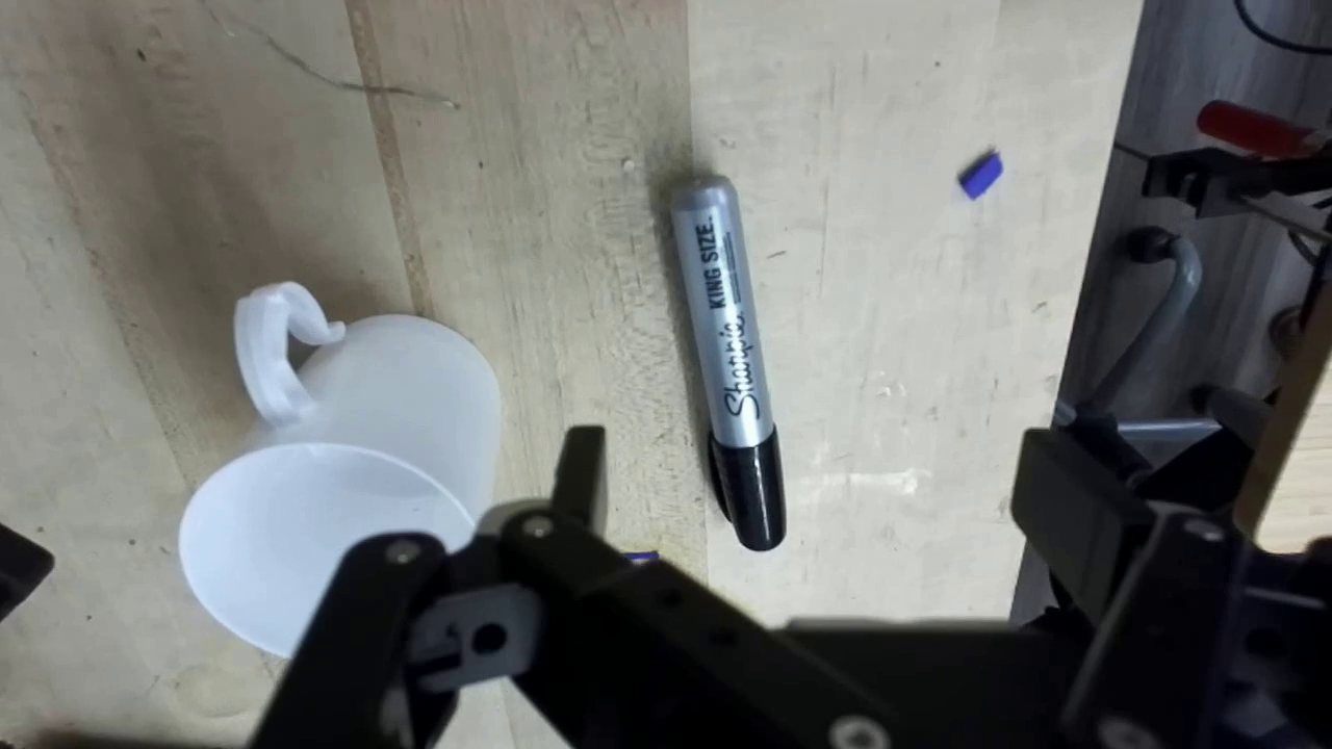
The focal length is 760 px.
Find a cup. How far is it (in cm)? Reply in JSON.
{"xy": [416, 384], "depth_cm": 21.2}
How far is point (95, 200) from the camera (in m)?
0.224
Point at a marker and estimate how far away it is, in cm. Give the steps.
Pixel: (732, 334)
Endpoints: (699, 369), (762, 359)
Apparent span = √((762 - 699)² + (369 - 359)²) = 64 px
True span ≈ 2.1 cm
Depth = focal length × true span / apparent span = 760 × 2.1 / 64 = 24.9 cm
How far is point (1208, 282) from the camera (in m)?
1.322
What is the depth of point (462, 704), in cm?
33.7
